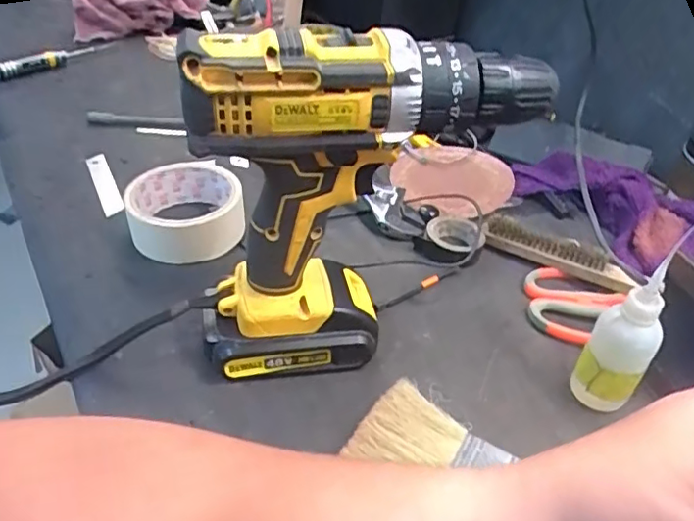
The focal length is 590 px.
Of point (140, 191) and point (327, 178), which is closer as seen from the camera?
point (327, 178)

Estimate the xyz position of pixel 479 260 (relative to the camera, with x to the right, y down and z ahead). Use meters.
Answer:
(0.112, 0.000, 0.493)

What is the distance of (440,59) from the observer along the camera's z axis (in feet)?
0.961

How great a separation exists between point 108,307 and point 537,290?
320 mm

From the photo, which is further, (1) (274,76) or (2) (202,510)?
(1) (274,76)

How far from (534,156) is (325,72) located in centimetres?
42.9

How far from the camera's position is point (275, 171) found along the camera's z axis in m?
0.307

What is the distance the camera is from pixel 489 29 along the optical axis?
2.573 ft

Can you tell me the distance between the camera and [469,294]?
1.509 ft

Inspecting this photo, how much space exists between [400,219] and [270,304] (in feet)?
0.632

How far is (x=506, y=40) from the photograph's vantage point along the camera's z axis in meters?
0.795

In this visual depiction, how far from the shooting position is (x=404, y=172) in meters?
0.599

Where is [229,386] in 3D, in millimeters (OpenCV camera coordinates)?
(-75, 80, 374)

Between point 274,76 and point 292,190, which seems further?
point 292,190

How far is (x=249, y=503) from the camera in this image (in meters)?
0.214

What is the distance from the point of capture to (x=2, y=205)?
159.7 centimetres

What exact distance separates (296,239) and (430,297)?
16.2 centimetres

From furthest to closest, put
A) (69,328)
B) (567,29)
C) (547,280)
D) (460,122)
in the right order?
(567,29) > (547,280) > (69,328) > (460,122)

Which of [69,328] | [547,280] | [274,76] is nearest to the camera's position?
[274,76]

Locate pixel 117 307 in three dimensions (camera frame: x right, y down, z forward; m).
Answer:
(-0.155, 0.031, 0.395)

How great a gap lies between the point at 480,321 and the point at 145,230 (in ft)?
0.859

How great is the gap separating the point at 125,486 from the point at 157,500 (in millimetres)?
15

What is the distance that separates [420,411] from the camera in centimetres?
34.1
